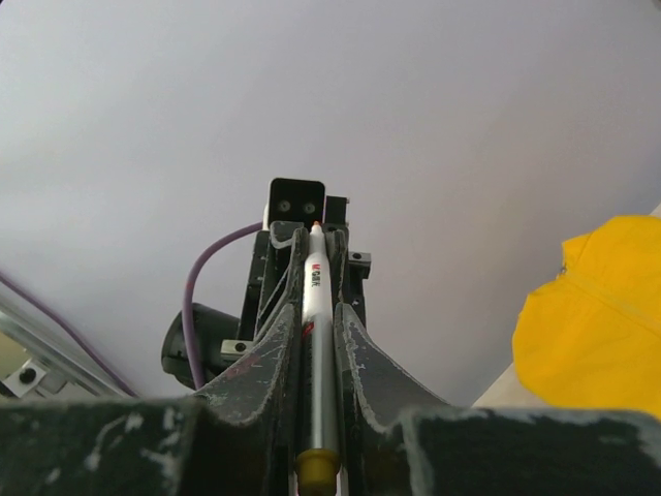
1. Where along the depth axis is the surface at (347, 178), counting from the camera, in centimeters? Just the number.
69.2
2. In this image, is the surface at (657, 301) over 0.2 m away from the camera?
yep
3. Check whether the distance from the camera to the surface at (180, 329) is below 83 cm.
yep
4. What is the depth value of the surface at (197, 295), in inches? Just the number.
28.2
